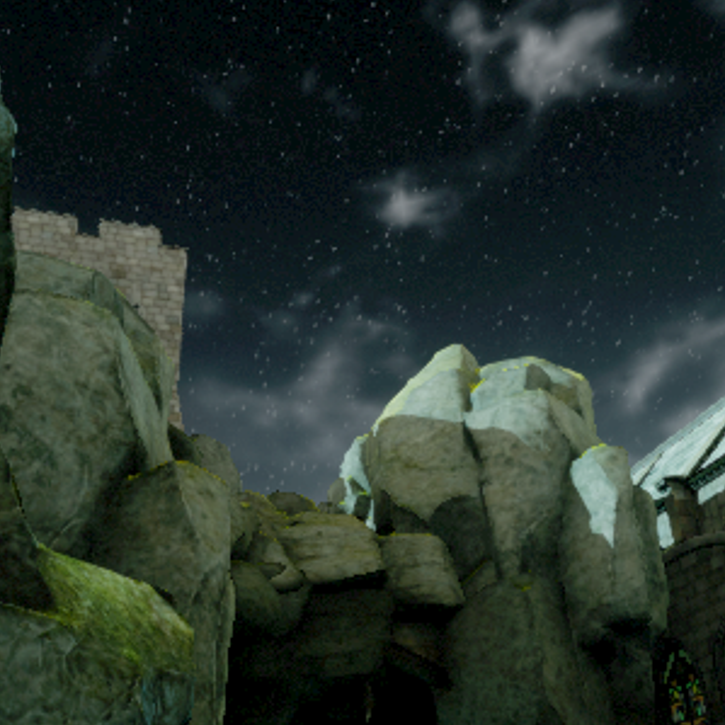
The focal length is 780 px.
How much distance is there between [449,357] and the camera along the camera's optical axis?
32110 millimetres

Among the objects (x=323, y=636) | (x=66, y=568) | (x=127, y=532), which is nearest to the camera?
(x=66, y=568)

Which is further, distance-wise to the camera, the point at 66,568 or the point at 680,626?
the point at 680,626

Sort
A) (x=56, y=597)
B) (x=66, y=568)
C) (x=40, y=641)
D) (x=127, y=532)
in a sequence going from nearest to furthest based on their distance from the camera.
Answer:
1. (x=40, y=641)
2. (x=56, y=597)
3. (x=66, y=568)
4. (x=127, y=532)

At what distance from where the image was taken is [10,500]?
659 centimetres

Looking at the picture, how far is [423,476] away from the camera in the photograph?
2699 cm

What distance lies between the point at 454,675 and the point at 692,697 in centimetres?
2407

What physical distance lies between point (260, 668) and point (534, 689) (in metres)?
7.45

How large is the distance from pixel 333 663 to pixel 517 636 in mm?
5218

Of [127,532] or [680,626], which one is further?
[680,626]

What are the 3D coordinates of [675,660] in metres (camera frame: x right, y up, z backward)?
(9.87, -9.68, -25.43)

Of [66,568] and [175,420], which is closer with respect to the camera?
[66,568]

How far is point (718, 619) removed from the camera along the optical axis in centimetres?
2392

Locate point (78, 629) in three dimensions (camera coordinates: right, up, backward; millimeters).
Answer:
(-2350, -2191, -5873)

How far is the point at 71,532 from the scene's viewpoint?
10.2 m

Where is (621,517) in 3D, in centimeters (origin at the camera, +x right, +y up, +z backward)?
(722, -461, -2326)

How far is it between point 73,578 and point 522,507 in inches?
775

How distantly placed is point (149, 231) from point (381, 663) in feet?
60.4

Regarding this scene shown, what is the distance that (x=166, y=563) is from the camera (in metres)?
10.3

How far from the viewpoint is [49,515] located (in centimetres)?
1010

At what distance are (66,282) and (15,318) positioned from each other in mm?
2459

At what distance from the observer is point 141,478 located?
445 inches

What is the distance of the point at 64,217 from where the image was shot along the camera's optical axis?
2966cm
